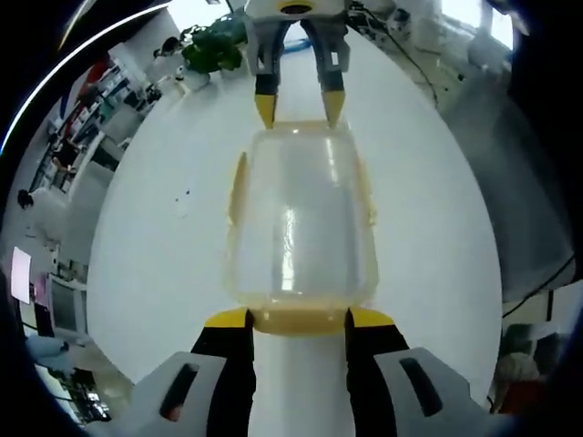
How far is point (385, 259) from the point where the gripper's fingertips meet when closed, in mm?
176

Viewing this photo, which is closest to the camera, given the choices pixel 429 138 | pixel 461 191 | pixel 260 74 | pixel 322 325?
pixel 322 325

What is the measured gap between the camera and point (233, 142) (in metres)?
0.404

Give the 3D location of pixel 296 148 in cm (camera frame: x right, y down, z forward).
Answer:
(0.0, -7.6, 20.1)

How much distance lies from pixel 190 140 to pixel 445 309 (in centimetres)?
68.3

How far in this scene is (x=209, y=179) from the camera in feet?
1.231

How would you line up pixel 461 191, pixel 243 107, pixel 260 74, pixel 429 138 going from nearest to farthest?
pixel 260 74 < pixel 461 191 < pixel 429 138 < pixel 243 107

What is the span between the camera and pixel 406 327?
0.203 metres

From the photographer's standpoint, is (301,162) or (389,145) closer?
(301,162)

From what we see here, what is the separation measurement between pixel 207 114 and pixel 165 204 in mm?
317

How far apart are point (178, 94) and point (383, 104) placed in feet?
2.709

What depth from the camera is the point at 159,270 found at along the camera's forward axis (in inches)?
12.66

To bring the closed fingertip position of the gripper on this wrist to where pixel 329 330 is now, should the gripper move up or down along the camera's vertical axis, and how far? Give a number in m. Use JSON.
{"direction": "down", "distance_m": 0.024}

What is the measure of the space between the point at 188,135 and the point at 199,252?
0.385m

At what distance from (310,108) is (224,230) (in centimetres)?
32.4

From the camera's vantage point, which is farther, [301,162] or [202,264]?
[202,264]

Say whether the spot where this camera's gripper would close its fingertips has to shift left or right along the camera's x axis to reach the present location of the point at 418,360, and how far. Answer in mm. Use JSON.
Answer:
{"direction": "right", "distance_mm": 48}

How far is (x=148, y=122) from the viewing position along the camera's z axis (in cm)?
67.2

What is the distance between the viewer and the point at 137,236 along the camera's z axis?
14.91 inches

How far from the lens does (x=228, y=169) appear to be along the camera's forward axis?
0.372 meters

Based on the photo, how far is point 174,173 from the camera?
1.384ft

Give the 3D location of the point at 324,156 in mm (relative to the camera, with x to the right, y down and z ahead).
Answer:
(30, -67, 199)

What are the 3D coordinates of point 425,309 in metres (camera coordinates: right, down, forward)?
(0.181, 0.127, 0.204)

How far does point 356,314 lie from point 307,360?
0.188 metres

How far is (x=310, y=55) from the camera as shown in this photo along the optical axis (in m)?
0.534

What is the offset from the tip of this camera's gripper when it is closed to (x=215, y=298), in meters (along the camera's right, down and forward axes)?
(-0.131, 0.079, 0.153)

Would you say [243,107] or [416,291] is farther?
[243,107]
